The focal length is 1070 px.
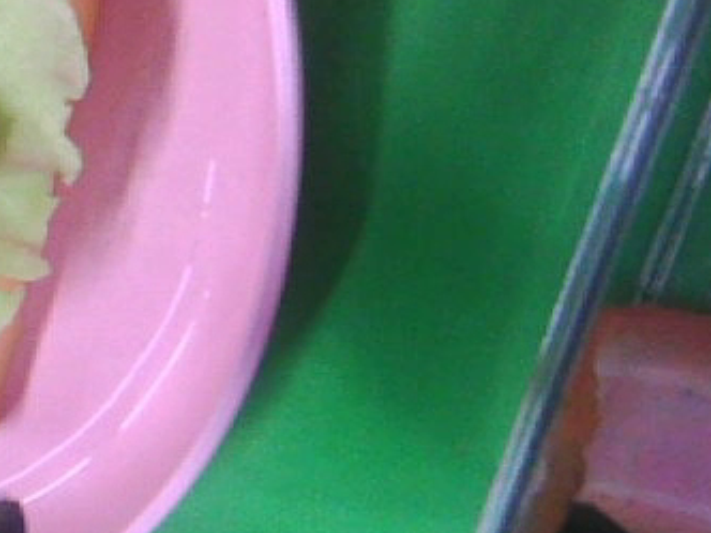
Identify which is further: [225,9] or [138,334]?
[138,334]

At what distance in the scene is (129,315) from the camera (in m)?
0.181

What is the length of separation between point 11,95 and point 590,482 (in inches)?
4.31

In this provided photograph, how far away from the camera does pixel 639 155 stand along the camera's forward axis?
167mm

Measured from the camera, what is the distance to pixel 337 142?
174 millimetres

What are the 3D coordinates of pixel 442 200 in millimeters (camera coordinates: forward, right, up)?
(174, 14, 11)

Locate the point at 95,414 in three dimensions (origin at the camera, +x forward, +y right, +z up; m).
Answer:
(0.187, -0.046, -0.026)

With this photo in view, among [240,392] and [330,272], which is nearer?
[240,392]

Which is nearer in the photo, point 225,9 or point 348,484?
point 225,9

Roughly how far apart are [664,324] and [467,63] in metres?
0.051

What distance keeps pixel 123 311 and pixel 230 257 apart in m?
0.029

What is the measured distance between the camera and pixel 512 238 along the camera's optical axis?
0.174m

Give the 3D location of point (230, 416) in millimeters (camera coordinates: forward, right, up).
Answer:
(156, -18, -22)

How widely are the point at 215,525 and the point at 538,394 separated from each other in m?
0.066

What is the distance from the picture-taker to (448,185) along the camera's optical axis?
0.567 feet

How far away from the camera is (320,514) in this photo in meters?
0.194

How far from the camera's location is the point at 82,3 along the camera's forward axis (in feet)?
0.506

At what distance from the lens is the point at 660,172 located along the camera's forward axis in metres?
0.167

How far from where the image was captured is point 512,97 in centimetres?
16.7

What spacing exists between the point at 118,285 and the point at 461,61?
67 millimetres

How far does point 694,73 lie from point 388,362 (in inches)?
2.59
